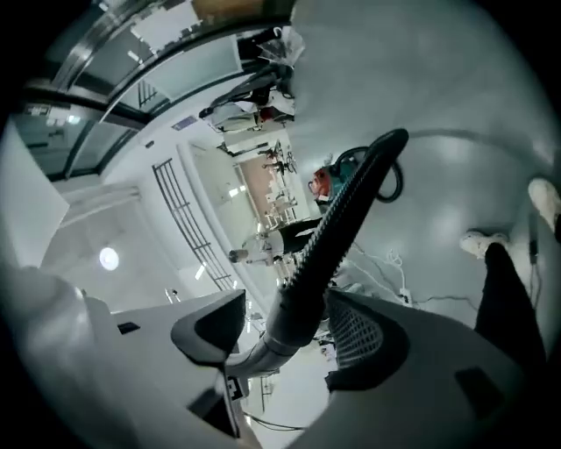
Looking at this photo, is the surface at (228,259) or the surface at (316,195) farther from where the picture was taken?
The surface at (228,259).

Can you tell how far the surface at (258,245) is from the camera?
1.89 m.

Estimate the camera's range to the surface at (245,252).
1.89 m.

